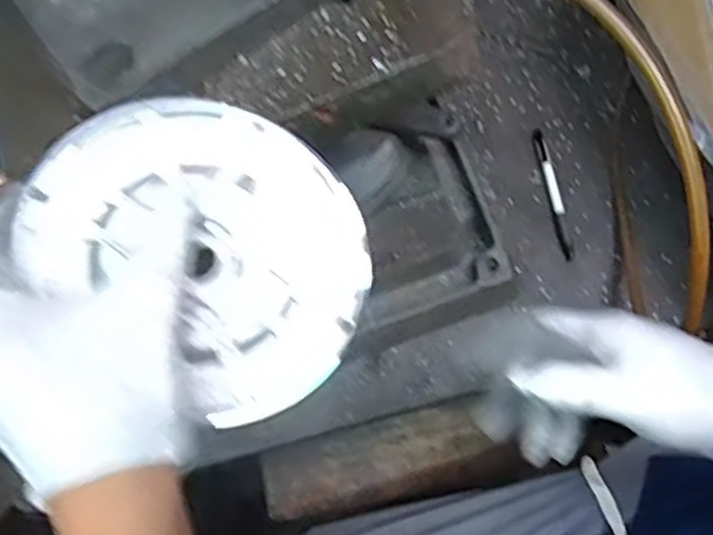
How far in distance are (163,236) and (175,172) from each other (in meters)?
0.03

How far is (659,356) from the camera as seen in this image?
0.35m

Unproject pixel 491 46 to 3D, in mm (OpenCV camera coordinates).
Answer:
(144, -228, 801)

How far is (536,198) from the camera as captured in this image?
72.2 centimetres

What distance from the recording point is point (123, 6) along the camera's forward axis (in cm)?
45.6

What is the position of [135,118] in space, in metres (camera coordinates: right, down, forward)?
(-0.091, -0.063, 0.371)

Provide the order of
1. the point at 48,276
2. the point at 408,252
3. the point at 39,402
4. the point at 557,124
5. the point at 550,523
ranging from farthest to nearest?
the point at 557,124
the point at 408,252
the point at 550,523
the point at 48,276
the point at 39,402

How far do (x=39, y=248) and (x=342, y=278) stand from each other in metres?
0.12

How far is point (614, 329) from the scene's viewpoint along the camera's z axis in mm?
368

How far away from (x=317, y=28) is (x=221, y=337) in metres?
0.19

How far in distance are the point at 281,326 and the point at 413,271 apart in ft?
0.98

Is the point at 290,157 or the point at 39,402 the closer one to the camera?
the point at 39,402

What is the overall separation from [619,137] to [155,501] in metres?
0.57

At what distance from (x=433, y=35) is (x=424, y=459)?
0.70m

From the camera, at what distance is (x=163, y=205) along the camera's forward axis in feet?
1.20

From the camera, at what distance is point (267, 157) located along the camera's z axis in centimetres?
36.9

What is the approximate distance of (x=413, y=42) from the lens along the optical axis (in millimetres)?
434

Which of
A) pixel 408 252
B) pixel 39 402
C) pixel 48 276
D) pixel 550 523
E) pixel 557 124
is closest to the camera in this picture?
pixel 39 402

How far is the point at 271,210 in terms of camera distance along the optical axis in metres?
0.37

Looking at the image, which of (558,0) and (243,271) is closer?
(243,271)

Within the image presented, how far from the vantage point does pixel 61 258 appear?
363 mm

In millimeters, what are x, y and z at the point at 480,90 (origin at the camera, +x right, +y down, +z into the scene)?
(129, -179, 783)

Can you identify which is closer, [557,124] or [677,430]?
[677,430]
